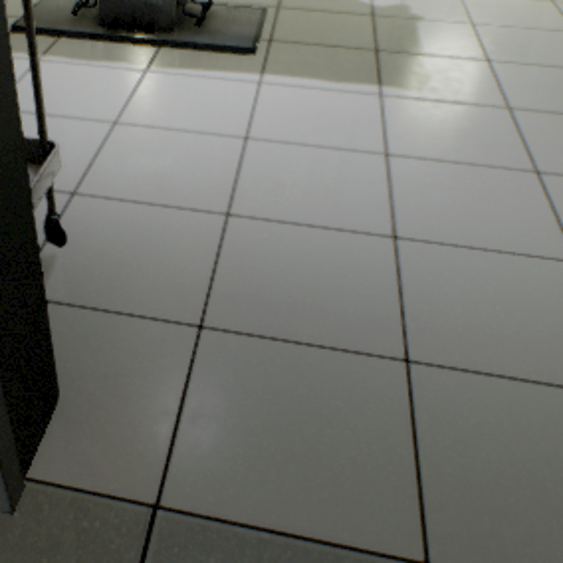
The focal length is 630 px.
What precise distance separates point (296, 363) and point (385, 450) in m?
0.28

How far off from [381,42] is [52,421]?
2.59 metres

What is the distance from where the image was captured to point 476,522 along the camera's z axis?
131 cm

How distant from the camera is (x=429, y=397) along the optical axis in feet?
5.03

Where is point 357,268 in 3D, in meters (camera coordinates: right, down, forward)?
(0.20, -0.04, 1.85)

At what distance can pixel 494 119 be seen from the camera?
2.68m

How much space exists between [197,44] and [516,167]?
147cm

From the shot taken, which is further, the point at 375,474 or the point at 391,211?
the point at 391,211

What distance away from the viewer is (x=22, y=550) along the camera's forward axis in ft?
3.58

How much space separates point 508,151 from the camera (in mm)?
2485

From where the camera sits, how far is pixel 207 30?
3.05 meters

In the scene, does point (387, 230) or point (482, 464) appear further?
point (387, 230)

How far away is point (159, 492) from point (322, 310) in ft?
2.21

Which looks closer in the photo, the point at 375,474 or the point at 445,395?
the point at 375,474

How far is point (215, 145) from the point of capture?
229 cm

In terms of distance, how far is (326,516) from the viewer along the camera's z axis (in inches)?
49.6

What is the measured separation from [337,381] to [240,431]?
0.28 metres

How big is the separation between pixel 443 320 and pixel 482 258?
322mm

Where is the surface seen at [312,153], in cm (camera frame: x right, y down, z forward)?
(9, -46, 232)

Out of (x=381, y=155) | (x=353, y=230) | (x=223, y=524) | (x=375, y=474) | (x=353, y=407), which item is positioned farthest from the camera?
(x=381, y=155)

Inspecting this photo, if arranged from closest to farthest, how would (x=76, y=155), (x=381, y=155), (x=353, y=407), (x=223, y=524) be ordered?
(x=223, y=524)
(x=353, y=407)
(x=76, y=155)
(x=381, y=155)

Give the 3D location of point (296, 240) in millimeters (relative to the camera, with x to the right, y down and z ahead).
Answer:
(29, -121, 1914)

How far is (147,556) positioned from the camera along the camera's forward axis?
1131 millimetres
